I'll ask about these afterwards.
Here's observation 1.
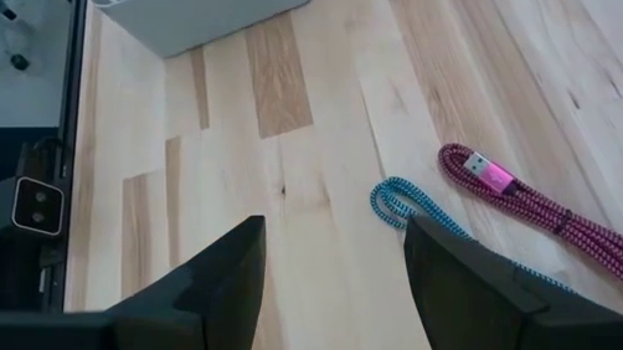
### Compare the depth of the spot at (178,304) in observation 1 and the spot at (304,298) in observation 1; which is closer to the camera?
The spot at (178,304) in observation 1

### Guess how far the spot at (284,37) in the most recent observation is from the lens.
About 0.374 m

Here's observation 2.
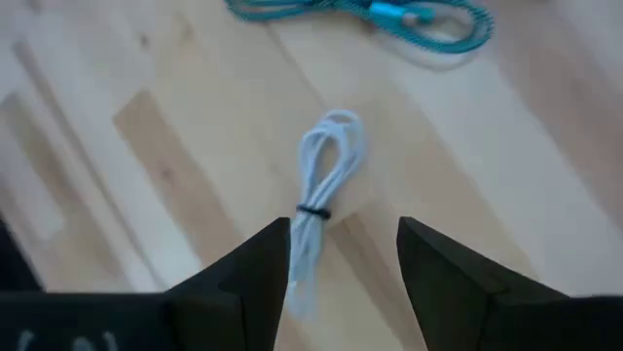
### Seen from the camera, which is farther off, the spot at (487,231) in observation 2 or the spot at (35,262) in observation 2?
The spot at (35,262) in observation 2

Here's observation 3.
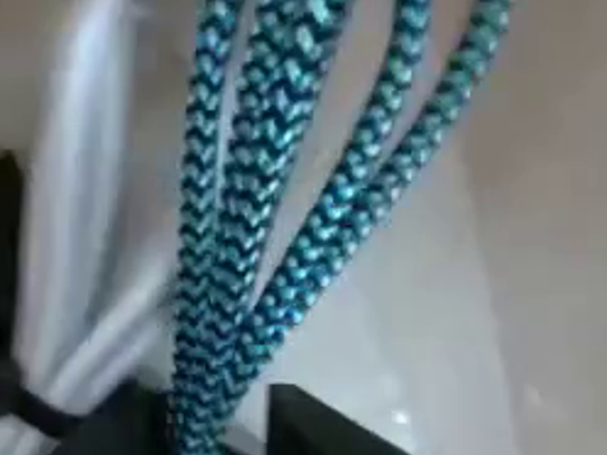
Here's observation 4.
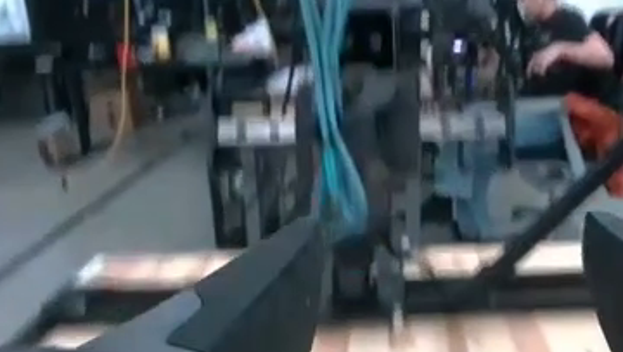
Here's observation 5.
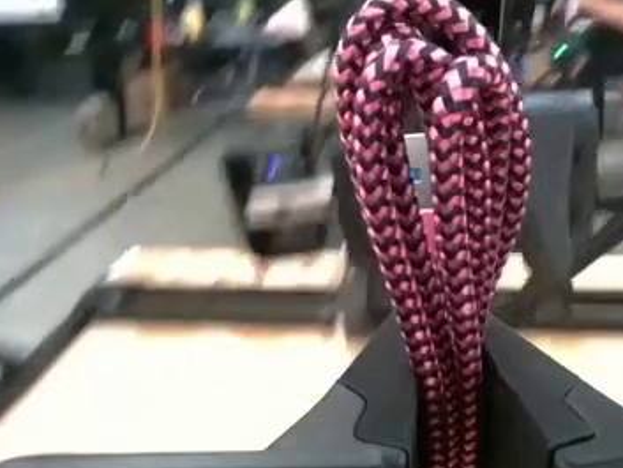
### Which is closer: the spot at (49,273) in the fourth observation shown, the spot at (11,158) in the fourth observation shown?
The spot at (49,273) in the fourth observation shown

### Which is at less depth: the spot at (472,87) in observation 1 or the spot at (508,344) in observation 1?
The spot at (508,344) in observation 1

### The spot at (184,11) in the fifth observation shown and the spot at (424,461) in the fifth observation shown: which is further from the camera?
The spot at (184,11) in the fifth observation shown

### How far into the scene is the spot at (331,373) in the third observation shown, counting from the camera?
About 0.189 m

